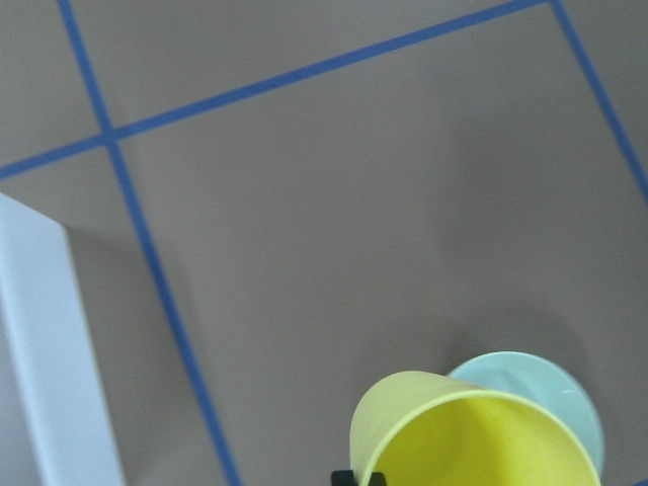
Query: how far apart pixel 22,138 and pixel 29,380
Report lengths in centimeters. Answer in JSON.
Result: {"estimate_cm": 21.4}
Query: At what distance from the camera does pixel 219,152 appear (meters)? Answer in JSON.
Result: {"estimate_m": 0.381}
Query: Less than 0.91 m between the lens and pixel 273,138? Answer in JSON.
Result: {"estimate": true}
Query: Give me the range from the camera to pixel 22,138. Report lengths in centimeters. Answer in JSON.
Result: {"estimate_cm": 38.0}
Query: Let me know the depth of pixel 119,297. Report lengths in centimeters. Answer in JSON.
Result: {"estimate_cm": 36.5}
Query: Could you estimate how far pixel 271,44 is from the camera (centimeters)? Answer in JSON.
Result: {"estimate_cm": 39.4}
